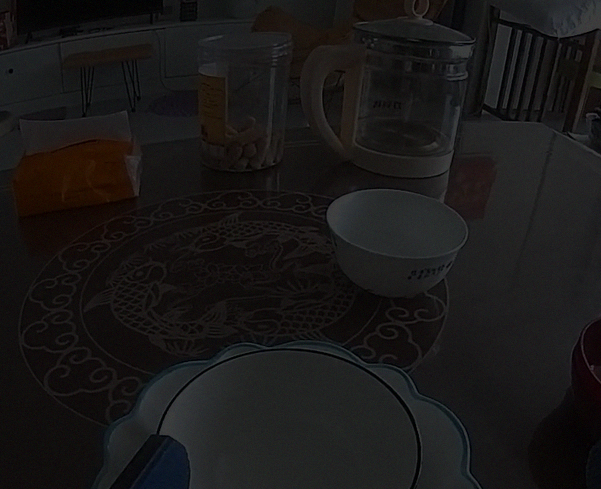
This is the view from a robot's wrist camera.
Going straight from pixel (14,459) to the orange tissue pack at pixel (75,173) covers 33.7 cm.
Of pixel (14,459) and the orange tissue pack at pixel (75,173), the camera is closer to pixel (14,459).
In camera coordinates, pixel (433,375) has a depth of 33.8 cm.
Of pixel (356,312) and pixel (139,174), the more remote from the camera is pixel (139,174).
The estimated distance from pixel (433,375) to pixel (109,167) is 40.1 cm.
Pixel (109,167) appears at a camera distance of 53.7 cm.
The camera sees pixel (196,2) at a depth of 272.9 cm.
